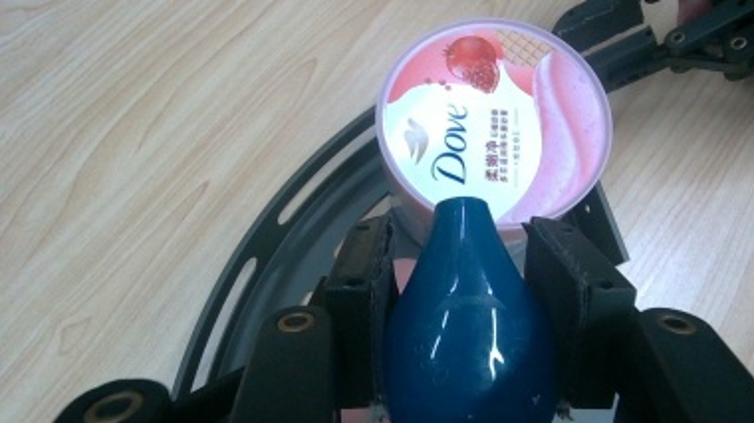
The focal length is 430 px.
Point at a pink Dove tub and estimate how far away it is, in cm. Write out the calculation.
Position in the image: (495, 112)
Endpoints: (377, 131), (610, 131)
Span in pixels = 610 - 377 = 233 px
Actual span ≈ 9.4 cm
Depth = focal length × actual span / span in pixels = 430 × 9.4 / 233 = 17.3 cm
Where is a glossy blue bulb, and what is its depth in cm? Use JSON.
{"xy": [469, 346], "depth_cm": 8.3}
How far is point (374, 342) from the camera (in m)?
0.080
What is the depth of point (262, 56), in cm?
26.4
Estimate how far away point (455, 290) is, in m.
0.088
